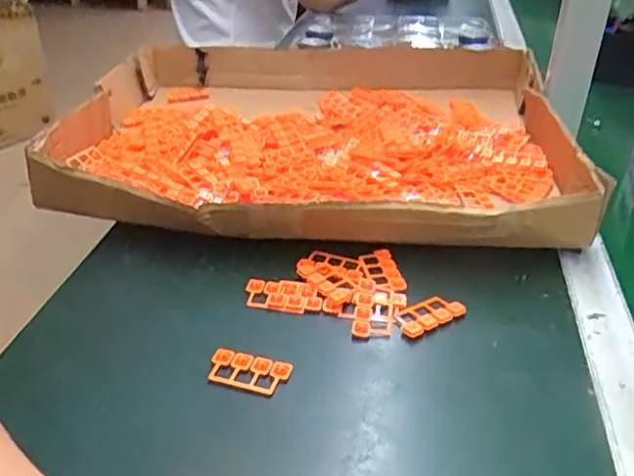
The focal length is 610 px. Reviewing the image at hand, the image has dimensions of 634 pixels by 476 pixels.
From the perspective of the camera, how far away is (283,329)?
0.451m

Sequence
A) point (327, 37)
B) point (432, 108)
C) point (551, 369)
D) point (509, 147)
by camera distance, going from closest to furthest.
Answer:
1. point (551, 369)
2. point (509, 147)
3. point (432, 108)
4. point (327, 37)

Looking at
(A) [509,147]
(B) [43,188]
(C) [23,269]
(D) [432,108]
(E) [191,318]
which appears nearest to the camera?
(E) [191,318]

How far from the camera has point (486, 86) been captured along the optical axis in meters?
0.772

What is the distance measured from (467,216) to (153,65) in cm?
51.4

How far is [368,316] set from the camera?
1.476ft

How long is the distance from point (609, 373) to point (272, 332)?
0.770 feet

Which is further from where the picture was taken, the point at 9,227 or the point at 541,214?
the point at 9,227

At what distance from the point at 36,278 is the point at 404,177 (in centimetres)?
200.6

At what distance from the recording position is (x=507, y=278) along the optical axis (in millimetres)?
503

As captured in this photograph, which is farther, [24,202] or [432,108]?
[24,202]

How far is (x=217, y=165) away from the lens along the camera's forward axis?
61.1 centimetres

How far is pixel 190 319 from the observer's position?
18.66 inches

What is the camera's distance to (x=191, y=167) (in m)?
0.599

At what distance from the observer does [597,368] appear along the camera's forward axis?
0.420 metres

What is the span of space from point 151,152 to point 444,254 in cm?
32.1

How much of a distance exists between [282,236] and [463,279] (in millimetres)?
154

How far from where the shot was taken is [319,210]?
48.5 centimetres

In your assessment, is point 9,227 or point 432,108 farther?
point 9,227

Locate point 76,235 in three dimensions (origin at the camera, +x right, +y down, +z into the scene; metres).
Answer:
(-0.909, -0.009, 2.312)

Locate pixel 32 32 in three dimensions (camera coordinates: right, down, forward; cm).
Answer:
(-108.3, -78.1, 232.7)

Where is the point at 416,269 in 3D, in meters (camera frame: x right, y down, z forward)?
(0.083, 0.027, 0.511)

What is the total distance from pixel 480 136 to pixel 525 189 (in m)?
0.103
